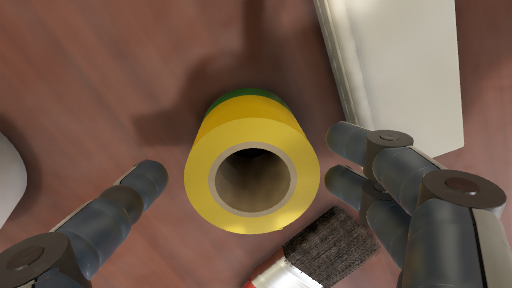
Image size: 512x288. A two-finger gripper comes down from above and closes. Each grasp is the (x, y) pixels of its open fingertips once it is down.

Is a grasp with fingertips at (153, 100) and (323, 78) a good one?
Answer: No

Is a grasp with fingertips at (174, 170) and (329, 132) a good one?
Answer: Yes

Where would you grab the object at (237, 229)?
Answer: [[176, 158], [324, 146]]

